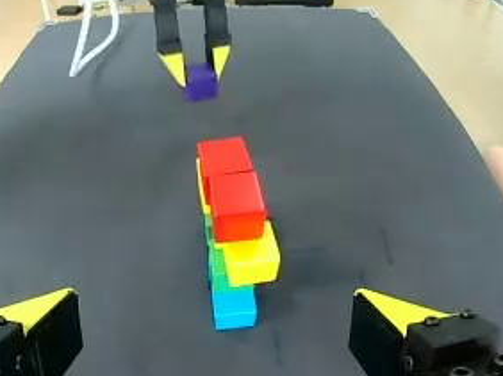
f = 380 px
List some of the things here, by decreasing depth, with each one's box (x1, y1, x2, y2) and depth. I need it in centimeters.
green block: [209, 241, 232, 290], 26.4 cm
blue block: [212, 285, 257, 330], 25.6 cm
red block: [198, 137, 253, 207], 24.0 cm
yellow block: [218, 221, 280, 287], 22.1 cm
red block: [210, 171, 268, 242], 21.4 cm

